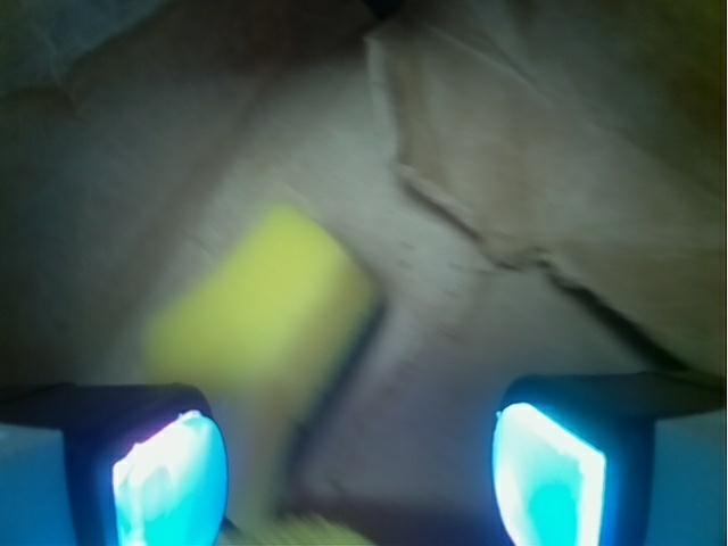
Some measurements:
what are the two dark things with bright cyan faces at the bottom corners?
gripper fingers

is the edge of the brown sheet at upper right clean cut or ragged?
It's ragged and uneven.

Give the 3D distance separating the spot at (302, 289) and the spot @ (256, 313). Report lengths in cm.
~1.1 cm

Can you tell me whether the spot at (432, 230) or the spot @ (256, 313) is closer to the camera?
The spot @ (256, 313) is closer to the camera.

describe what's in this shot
A dim, blurry close-up of a yellow object lying on a brown cardboard-like surface, with a ragged-edged brown sheet at upper right and two gripper fingers glowing cyan at the bottom.

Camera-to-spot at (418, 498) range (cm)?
Roughly 9.5 cm.

